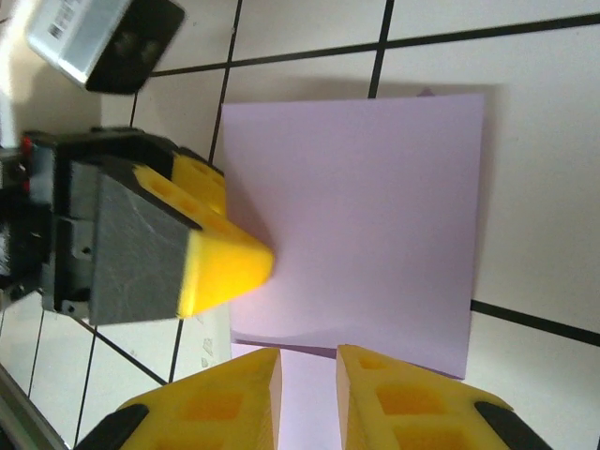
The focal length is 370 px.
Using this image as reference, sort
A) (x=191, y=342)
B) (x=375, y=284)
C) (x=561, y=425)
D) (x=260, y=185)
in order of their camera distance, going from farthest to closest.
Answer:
1. (x=191, y=342)
2. (x=260, y=185)
3. (x=375, y=284)
4. (x=561, y=425)

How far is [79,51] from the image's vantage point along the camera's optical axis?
12.4 centimetres

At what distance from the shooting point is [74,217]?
5.12 inches

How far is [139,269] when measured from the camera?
127mm

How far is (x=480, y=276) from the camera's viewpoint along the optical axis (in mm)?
132

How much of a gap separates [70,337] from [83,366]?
0.033 metres

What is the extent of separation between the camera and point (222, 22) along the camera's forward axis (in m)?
0.227

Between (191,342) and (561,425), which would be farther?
(191,342)

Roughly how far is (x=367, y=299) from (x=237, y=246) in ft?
0.192

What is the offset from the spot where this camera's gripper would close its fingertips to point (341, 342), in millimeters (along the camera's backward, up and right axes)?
(-67, -15, 16)

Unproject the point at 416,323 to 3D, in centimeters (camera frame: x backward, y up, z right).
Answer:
(-14.3, -3.7, 4.5)

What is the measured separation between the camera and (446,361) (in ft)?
0.445

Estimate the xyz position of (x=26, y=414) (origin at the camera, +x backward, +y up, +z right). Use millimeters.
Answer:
(-346, -175, -257)

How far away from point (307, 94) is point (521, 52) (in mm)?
92

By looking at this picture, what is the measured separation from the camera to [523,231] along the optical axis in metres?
0.125

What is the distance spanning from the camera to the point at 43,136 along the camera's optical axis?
0.432ft

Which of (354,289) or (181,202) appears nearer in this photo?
(181,202)

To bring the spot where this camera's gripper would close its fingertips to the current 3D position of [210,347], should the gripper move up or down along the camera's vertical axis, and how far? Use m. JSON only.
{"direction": "down", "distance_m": 0.033}

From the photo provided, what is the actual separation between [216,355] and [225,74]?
16.4cm

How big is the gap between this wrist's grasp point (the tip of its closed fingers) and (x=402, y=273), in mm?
68

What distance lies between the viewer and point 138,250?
12.5 centimetres

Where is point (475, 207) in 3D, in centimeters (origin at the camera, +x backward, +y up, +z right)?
(-13.4, 0.8, 6.4)

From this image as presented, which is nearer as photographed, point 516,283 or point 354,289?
point 516,283

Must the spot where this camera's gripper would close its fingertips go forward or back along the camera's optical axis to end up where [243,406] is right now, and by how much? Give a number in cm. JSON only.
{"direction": "back", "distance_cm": 2.9}

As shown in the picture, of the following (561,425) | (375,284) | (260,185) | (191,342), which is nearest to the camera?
(561,425)

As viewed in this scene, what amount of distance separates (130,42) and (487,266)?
6.00 inches

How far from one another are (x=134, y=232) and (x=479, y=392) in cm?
10.8
